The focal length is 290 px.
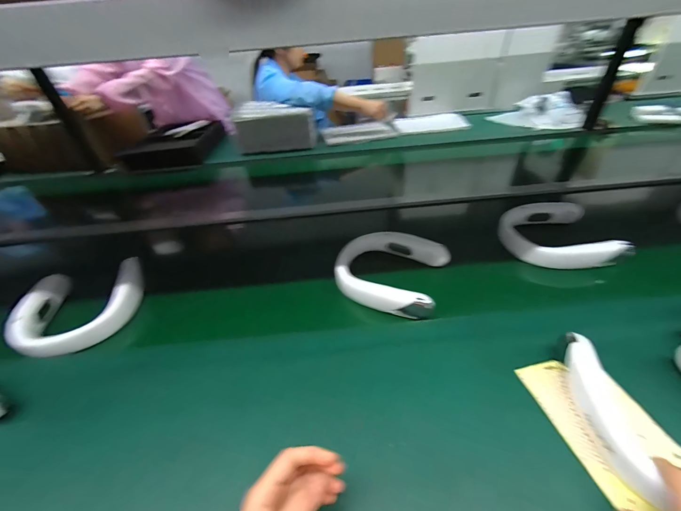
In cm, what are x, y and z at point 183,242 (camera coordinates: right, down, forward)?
(-83.0, -6.8, 152.0)

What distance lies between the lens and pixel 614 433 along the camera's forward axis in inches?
12.80

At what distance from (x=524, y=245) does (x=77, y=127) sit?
1.522 meters

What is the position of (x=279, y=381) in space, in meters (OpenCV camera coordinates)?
(-0.114, 0.234, 0.533)

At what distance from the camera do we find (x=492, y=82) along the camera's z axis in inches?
57.24

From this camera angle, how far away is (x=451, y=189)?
1.756 m

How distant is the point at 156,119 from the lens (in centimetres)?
149.4

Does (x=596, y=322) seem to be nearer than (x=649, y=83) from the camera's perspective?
Yes

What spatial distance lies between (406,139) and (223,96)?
1.007 m

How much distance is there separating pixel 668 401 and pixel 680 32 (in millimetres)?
2092

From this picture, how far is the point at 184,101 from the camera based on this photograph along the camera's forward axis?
155.7cm

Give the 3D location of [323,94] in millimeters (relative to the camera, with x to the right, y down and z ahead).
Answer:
(-71, -686, 1226)

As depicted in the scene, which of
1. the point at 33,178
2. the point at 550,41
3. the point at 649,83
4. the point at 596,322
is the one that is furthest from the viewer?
the point at 649,83

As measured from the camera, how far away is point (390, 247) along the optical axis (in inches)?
24.59

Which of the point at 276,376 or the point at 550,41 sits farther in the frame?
the point at 550,41

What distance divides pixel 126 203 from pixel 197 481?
1.209 metres

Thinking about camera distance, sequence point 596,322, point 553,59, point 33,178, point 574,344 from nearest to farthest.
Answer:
point 574,344, point 596,322, point 33,178, point 553,59

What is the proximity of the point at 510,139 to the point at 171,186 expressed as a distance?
154.5cm

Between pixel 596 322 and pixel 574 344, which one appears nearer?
pixel 574 344

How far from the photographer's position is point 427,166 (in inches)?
70.16

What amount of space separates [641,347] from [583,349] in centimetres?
13.3

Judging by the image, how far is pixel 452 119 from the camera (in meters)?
1.373

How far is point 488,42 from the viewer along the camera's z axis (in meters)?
1.358
